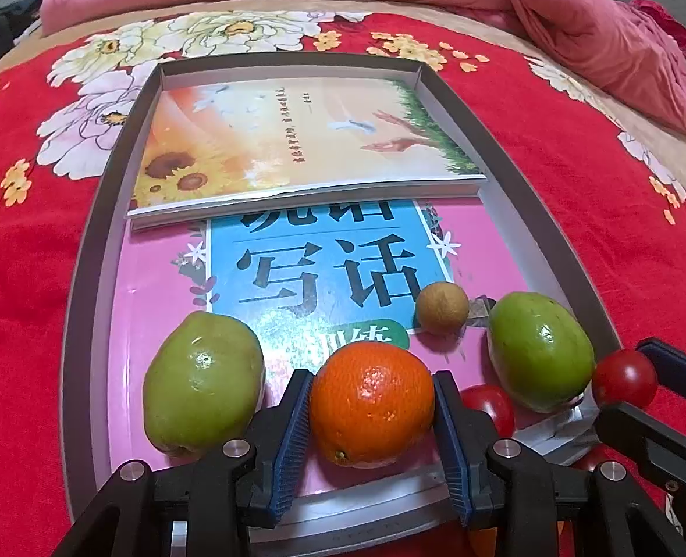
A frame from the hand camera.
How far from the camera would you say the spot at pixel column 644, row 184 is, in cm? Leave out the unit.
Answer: 25.7
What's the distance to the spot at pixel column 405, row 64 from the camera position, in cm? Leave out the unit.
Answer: 26.8
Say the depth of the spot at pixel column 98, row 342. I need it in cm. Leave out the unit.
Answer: 12.1
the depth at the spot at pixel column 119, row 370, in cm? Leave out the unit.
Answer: 12.5
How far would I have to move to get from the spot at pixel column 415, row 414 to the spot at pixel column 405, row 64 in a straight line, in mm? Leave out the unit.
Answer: 285
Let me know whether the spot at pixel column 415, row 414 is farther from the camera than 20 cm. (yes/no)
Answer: no
